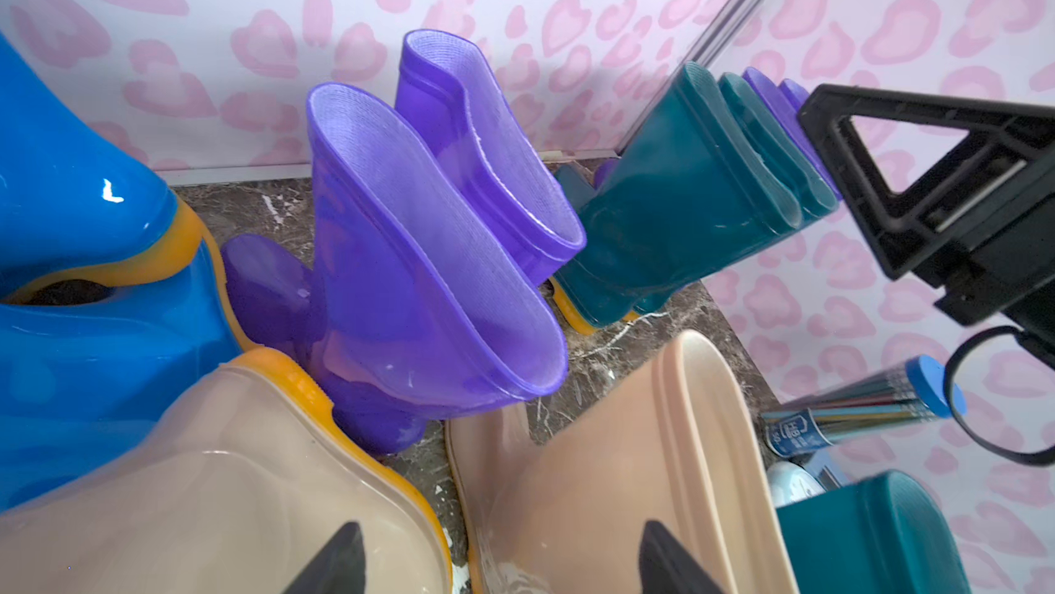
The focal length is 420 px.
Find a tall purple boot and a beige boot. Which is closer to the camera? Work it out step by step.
Tall purple boot: at (449, 102), depth ≈ 25.3 cm
Beige boot: at (656, 456), depth ≈ 20.1 cm
Compare the depths: 20.1 < 25.3
Closer to the camera: beige boot
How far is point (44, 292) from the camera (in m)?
0.281
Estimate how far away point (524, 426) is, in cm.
39.5
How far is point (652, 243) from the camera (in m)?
0.429
